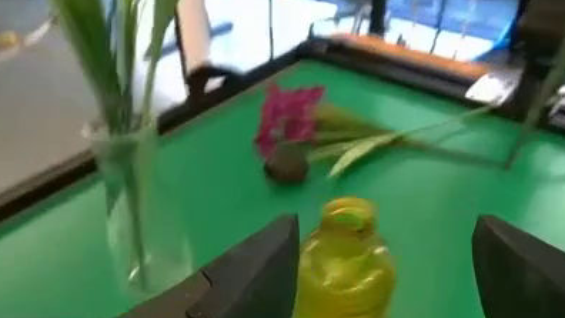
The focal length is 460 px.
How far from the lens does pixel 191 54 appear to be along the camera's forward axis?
245.5 cm

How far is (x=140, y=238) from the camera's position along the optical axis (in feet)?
1.184

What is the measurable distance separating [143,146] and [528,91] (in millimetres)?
500

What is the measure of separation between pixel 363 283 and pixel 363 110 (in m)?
0.402

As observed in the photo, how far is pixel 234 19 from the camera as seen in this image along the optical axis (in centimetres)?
370.8

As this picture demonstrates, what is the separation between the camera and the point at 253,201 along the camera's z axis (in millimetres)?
479

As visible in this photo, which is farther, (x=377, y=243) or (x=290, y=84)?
(x=290, y=84)

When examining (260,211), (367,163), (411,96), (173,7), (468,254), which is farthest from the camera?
(411,96)

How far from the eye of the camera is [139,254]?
0.366 metres

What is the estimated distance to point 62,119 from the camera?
2.498 metres

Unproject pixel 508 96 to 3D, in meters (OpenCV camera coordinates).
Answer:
(0.315, -0.088, 0.612)

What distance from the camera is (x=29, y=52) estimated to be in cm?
322.7

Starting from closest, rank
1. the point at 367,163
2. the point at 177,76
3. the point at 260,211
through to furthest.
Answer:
the point at 260,211 < the point at 367,163 < the point at 177,76

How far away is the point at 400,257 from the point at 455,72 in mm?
412

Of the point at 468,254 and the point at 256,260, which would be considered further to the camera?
the point at 468,254

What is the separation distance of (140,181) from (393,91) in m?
0.447

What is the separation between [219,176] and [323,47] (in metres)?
0.371

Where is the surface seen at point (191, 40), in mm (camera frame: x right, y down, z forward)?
(-450, -598, 2408)

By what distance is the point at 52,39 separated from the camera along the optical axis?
3.411 m

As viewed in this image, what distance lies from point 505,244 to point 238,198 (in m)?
0.410

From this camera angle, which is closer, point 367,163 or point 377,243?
point 377,243

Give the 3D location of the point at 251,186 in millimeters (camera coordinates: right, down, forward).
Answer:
(-31, 29, 502)

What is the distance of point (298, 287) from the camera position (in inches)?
11.08
